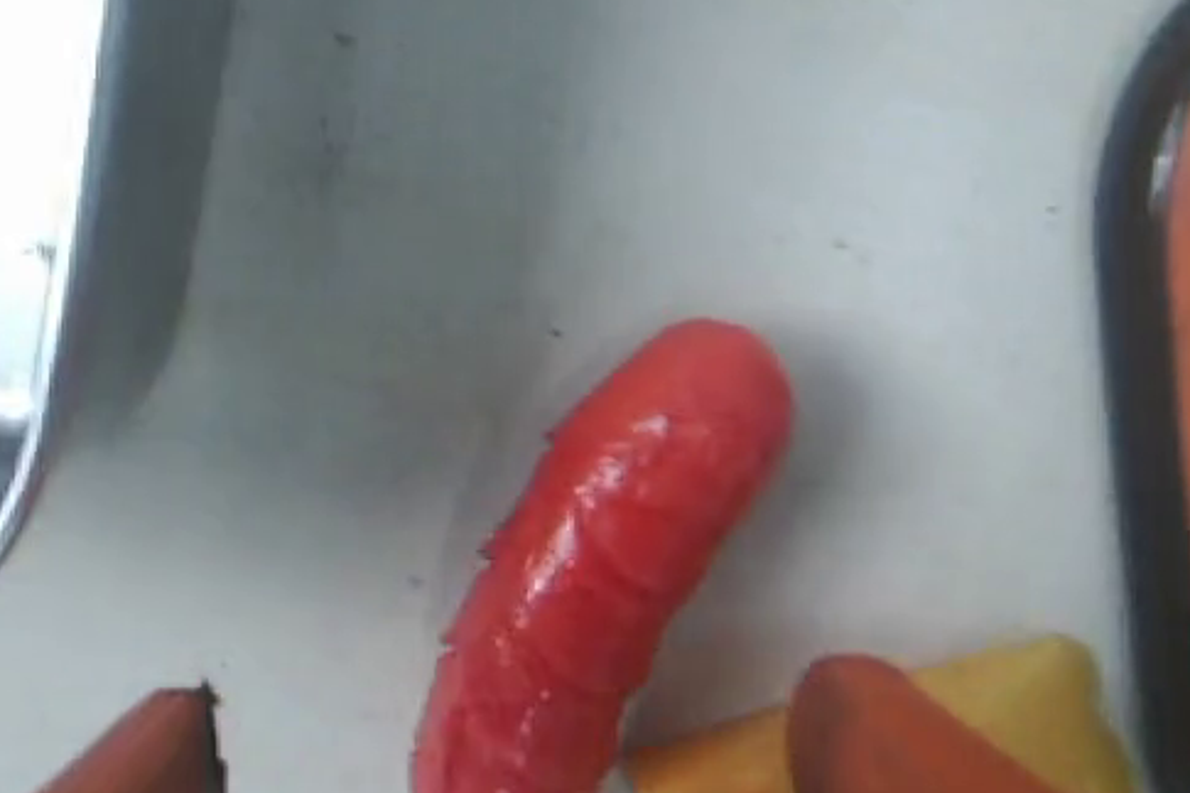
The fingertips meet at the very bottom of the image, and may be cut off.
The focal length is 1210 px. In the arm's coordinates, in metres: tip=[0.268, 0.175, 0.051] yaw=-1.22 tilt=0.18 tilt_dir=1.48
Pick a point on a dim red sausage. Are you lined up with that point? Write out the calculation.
Dim red sausage: at (658, 460)
Where the gripper would land: (568, 614)
Gap right in the image ≈ 0.010 m
Gap up in the image ≈ 0.021 m
Image right, in the arm's axes = (cos(yaw), sin(yaw)) = (cos(-1.22), sin(-1.22)) = (0.344, -0.939)
Image up, in the arm's axes = (-sin(yaw), cos(yaw)) = (0.939, 0.344)
Move = gap right × image right + gap up × image up = 0.010 × (0.344, -0.939) + 0.021 × (0.939, 0.344) = (0.023, -0.002) m
New position = tip + move = (0.268, 0.175) + (0.023, -0.002) = (0.291, 0.173) m
Distance to move = √(0.023² + (-0.002)²) = 0.023 m
Lined up (within 0.02 m)? 0.023 ≥ 0.02, so no
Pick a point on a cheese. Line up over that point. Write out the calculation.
Cheese: at (715, 791)
Where the gripper would land: (568, 614)
Gap right in the image ≈ 0.021 m
Gap up in the image ≈ -0.028 m
Image right, in the arm's axes = (cos(yaw), sin(yaw)) = (cos(-1.22), sin(-1.22)) = (0.344, -0.939)
Image up, in the arm's axes = (-sin(yaw), cos(yaw)) = (0.939, 0.344)
Move = gap right × image right + gap up × image up = 0.021 × (0.344, -0.939) + (-0.028) × (0.939, 0.344) = (-0.019, -0.029) m
New position = tip + move = (0.268, 0.175) + (-0.019, -0.029) = (0.249, 0.146) m
Distance to move = √((-0.019)² + (-0.029)²) = 0.035 m
Lined up before moving (within 0.02 m)? 0.035 ≥ 0.02, so no
